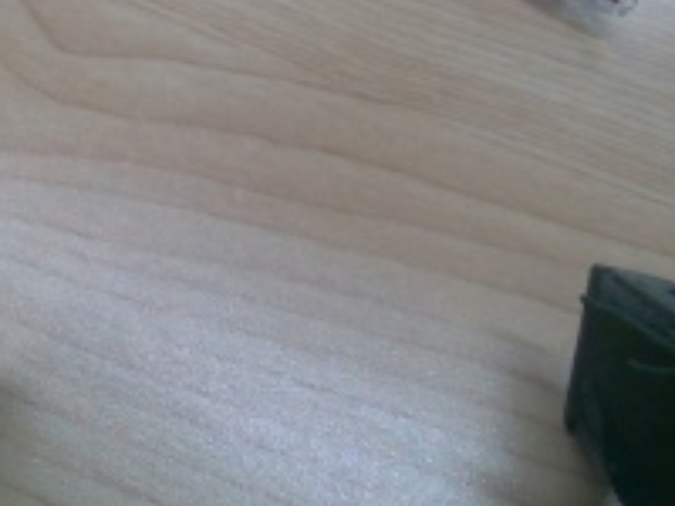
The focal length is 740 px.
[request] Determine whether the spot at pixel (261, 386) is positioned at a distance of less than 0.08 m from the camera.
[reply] No
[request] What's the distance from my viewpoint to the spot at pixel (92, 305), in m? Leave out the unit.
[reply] 0.105
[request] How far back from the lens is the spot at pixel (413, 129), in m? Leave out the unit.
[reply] 0.130
